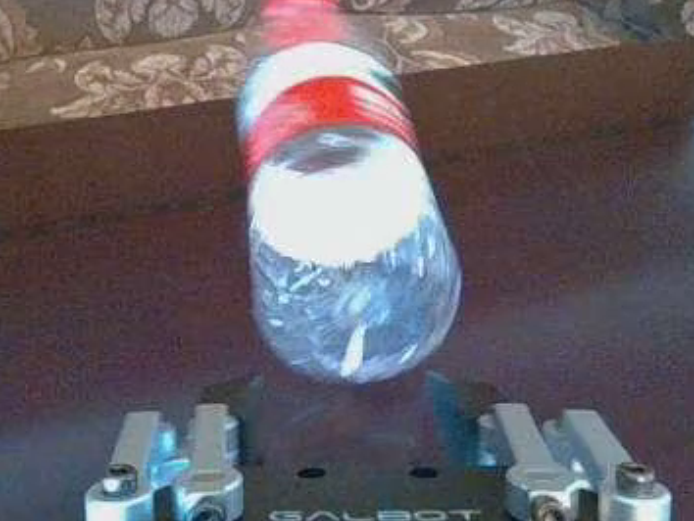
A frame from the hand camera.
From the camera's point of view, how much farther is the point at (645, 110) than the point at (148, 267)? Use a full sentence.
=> With the point at (148, 267) set to zero depth, the point at (645, 110) sits at 4.2 inches.
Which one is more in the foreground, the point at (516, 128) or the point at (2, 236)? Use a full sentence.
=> Weighing the point at (516, 128) against the point at (2, 236) for camera distance, the nearer is the point at (2, 236).
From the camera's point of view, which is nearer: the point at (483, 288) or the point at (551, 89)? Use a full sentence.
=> Weighing the point at (483, 288) against the point at (551, 89) for camera distance, the nearer is the point at (483, 288).
